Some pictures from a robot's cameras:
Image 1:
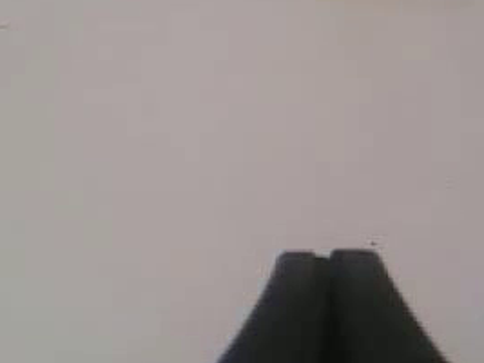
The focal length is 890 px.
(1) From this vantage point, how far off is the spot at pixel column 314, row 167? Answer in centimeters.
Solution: 48.0cm
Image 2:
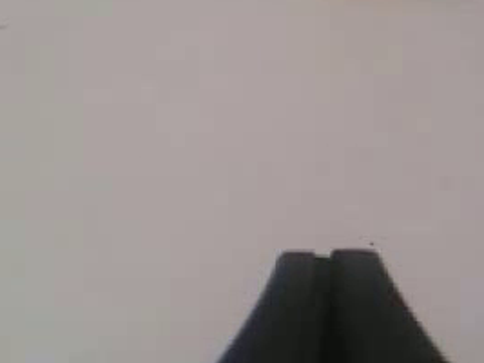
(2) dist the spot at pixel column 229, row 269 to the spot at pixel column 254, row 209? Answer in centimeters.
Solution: 4.5cm
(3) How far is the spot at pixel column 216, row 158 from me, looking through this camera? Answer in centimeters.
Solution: 49.4cm
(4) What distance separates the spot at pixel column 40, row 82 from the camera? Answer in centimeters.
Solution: 57.1cm
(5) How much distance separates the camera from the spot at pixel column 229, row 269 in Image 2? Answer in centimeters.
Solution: 42.1cm
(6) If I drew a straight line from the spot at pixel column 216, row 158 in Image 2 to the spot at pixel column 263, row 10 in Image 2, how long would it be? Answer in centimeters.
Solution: 19.7cm
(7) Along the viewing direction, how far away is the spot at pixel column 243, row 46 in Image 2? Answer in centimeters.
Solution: 60.6cm
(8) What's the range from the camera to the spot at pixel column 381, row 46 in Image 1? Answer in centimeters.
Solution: 58.6cm
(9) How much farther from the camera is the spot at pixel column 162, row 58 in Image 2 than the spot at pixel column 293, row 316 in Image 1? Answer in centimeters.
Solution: 49.5cm
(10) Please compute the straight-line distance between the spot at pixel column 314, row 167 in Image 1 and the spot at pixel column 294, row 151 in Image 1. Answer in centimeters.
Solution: 1.9cm
